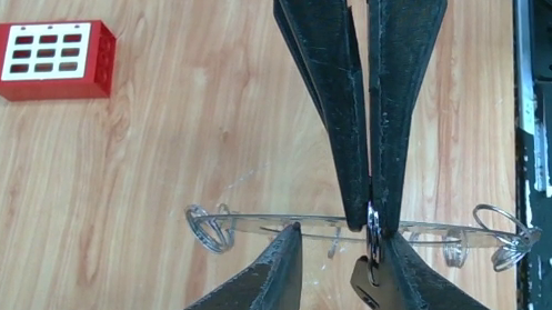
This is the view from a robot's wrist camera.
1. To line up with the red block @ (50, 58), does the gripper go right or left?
left
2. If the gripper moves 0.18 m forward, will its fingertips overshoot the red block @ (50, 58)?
no
